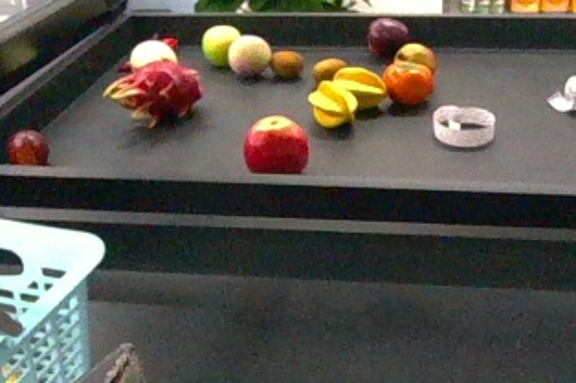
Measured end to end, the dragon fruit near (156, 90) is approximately 5.1 inches.
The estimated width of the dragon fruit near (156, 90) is 3.5 inches.
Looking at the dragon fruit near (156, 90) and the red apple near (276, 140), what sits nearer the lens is the red apple.
